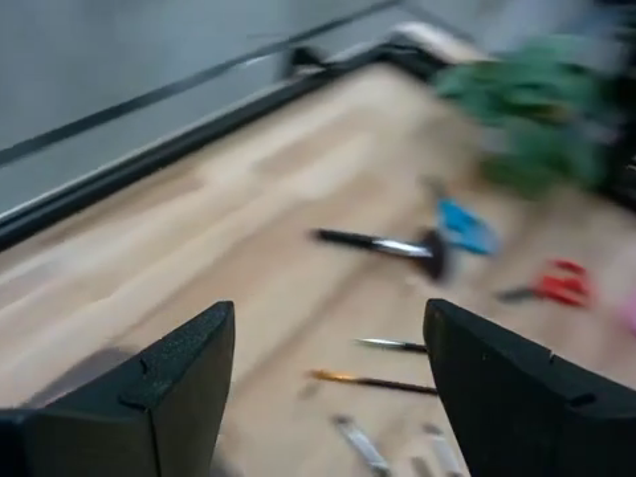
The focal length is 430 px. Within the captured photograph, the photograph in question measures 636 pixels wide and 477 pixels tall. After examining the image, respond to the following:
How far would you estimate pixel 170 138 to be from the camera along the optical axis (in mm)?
481

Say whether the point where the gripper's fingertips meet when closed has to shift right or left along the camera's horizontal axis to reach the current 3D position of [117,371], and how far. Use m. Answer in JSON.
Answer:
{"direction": "left", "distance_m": 0.036}

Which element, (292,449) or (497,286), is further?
(497,286)

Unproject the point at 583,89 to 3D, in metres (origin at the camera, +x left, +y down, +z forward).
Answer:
(-0.306, -0.172, 0.512)

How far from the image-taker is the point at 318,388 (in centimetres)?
35.2

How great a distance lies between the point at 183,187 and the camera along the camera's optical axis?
0.456 meters

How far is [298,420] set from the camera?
333 millimetres

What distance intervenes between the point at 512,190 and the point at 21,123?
1930mm

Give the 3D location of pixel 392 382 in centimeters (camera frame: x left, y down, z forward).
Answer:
(-6.3, 12.2, 36.7)

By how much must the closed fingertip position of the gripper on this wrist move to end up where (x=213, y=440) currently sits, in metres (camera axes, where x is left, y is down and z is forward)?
(0.025, 0.021, -0.024)

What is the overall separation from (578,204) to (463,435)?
0.575m

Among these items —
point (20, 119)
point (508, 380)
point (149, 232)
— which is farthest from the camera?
point (20, 119)

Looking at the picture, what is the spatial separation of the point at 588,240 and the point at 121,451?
23.48 inches

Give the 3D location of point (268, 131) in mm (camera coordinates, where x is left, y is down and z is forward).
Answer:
(64, -135, 541)

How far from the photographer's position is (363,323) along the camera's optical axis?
399 mm

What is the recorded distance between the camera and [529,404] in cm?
6.9

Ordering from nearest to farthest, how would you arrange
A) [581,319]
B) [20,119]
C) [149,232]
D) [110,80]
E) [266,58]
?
[149,232] < [581,319] < [20,119] < [110,80] < [266,58]

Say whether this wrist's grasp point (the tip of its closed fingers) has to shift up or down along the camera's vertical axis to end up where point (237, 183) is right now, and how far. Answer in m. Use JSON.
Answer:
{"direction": "up", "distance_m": 0.081}

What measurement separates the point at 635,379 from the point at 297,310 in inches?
12.92

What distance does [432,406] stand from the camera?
0.364 meters

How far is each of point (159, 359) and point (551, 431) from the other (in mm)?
62

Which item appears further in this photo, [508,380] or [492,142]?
[492,142]

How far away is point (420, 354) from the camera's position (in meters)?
0.392

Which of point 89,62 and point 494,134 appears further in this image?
point 89,62

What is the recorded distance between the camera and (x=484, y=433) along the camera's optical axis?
0.082m

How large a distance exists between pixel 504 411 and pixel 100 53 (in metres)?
2.533

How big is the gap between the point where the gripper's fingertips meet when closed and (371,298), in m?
0.314
